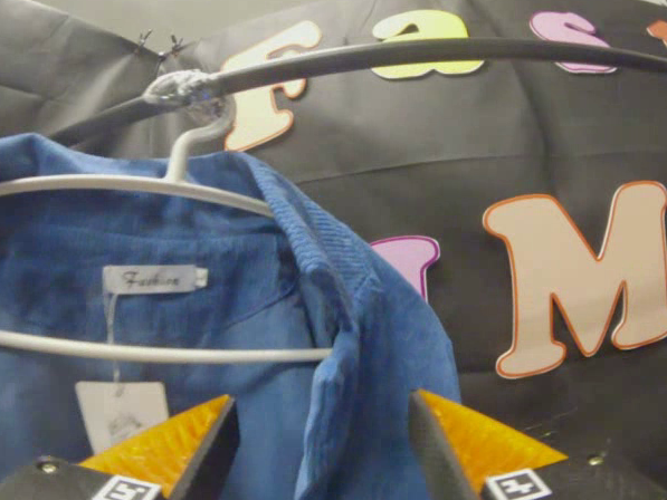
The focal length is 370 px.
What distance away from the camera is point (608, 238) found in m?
0.454

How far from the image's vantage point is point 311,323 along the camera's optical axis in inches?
7.65

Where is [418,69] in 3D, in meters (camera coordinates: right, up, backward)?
(0.175, 0.412, -0.625)

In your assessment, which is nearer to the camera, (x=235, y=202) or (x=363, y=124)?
(x=235, y=202)

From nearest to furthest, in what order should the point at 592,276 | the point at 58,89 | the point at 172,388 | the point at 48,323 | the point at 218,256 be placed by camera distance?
the point at 48,323
the point at 172,388
the point at 218,256
the point at 592,276
the point at 58,89

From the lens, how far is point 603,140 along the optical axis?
0.482 m

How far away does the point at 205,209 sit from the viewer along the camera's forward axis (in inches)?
7.54

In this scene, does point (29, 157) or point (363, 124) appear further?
point (363, 124)

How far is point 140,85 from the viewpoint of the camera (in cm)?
82.0

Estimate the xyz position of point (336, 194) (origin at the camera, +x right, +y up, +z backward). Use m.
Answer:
(0.006, 0.111, -0.624)

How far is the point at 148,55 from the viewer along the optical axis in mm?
871

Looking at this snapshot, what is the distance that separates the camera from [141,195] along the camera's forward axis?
0.170 meters

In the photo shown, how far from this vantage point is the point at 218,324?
0.597ft

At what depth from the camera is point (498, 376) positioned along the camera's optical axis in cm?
50.0

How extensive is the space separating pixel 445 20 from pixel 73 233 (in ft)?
2.820

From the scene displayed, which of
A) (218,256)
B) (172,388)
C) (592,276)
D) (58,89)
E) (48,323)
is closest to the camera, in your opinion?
(48,323)

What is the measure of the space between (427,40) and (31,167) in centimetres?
24.2

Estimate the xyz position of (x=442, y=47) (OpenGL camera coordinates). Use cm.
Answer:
(6.9, 14.2, -18.1)

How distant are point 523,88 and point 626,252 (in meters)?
0.388

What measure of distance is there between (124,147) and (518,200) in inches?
33.45

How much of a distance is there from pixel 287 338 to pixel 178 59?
1128mm

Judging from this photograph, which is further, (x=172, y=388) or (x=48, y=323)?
(x=172, y=388)

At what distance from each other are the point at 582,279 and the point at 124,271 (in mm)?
585
